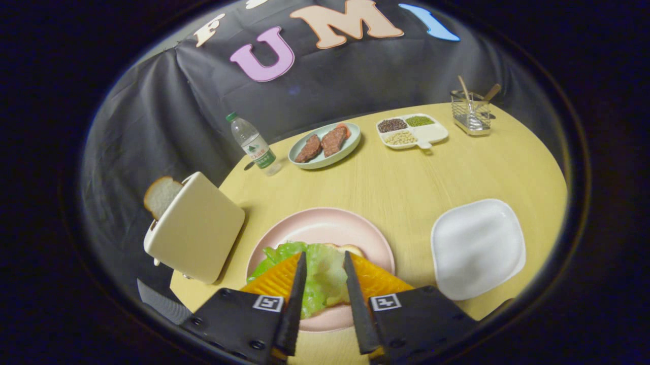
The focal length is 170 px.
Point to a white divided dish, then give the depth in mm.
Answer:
(412, 131), 340 mm

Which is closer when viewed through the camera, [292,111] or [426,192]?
[426,192]

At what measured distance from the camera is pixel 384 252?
178mm

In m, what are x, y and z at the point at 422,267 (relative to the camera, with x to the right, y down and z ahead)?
(0.111, 0.107, 0.155)

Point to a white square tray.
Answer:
(477, 248)

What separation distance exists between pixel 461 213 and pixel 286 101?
30.45 inches

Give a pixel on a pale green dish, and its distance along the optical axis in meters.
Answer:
(329,161), 0.370 meters

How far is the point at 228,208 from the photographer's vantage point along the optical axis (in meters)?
0.307

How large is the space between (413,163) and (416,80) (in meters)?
0.502

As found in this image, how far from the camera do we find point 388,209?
0.242 metres

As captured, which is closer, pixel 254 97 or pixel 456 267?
pixel 456 267

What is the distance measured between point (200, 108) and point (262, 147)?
0.698m

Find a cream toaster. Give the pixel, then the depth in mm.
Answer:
(198, 228), 229 mm

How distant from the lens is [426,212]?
0.688 ft

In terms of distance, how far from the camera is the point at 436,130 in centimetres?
31.1

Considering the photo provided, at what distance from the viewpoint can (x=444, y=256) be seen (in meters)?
0.148

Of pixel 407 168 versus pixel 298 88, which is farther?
pixel 298 88

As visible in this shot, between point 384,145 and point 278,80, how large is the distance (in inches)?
23.25

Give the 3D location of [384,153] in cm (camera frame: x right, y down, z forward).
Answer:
(12.3, -9.0, 34.7)

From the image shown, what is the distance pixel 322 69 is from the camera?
1.645 feet

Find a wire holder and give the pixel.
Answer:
[471,111]

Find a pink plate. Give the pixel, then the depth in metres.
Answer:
(355, 230), 0.224 metres

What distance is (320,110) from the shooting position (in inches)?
25.97
